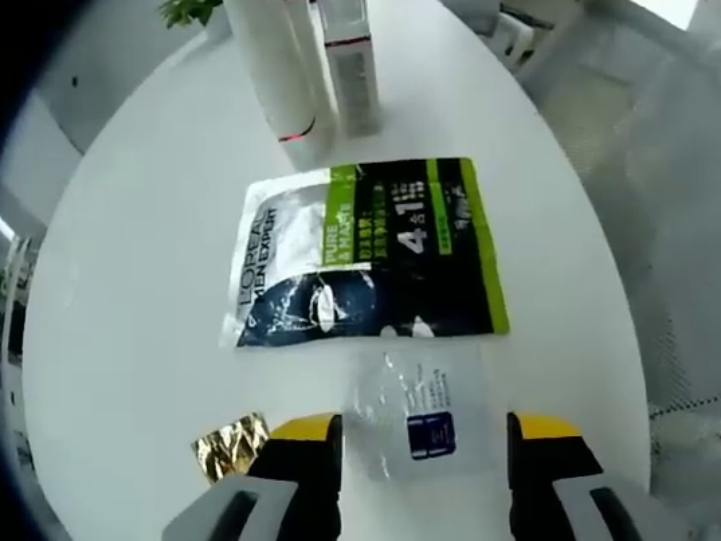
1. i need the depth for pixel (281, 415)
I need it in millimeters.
132
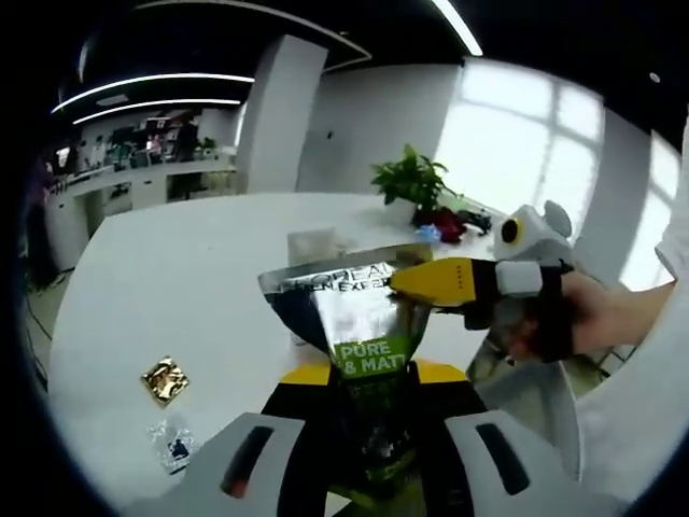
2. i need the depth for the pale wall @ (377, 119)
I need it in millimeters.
2447
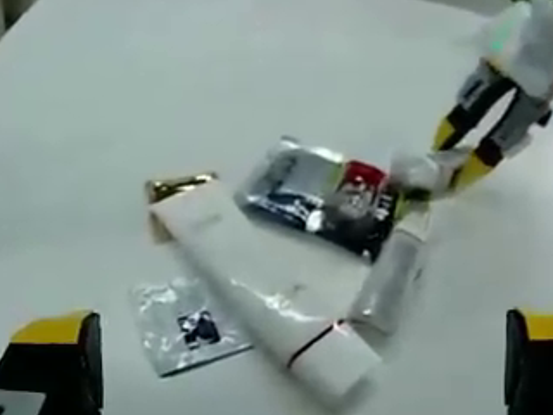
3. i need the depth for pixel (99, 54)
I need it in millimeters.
459
